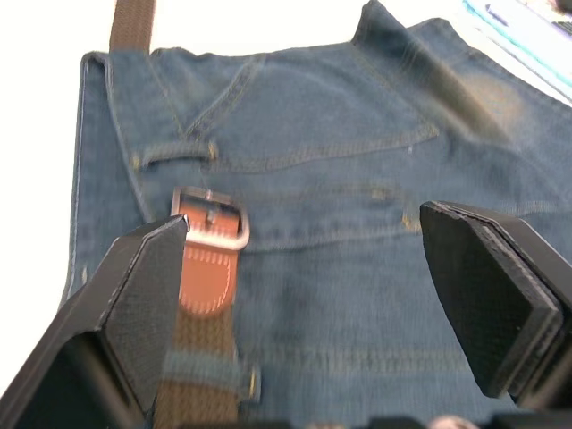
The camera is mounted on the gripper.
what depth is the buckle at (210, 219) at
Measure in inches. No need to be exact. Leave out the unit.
8

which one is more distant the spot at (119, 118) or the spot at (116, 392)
spot at (119, 118)

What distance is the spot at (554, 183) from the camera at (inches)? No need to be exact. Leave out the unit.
12

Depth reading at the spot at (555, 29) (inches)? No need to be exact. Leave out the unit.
19

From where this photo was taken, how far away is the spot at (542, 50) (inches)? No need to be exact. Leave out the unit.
18

